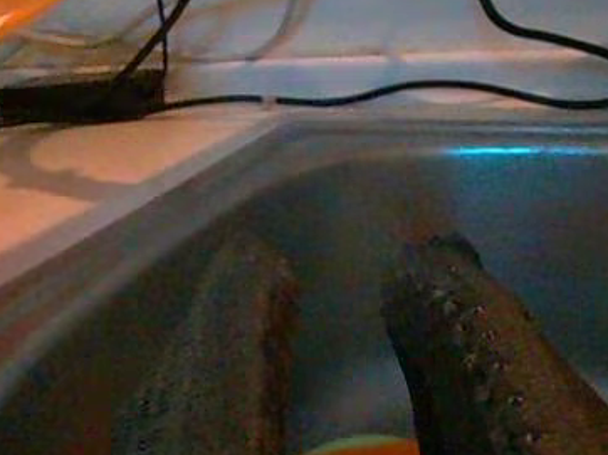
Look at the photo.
### I need to know: is point x=234, y=188 over 15 centimeters from the camera? True or false?
true

### am i right that point x=32, y=292 is further from camera than point x=200, y=156
True or false?
false

### How far from the camera would you say point x=319, y=192 is in centimeters? A rough figure will do. Digits only.
39

### Could you tell me how far apart point x=281, y=222 and point x=200, y=156 really are in centimeters? A rough figure will do. Digits only.
9

### Is point x=111, y=155 further back in the scene than point x=281, y=222? True or false?
true

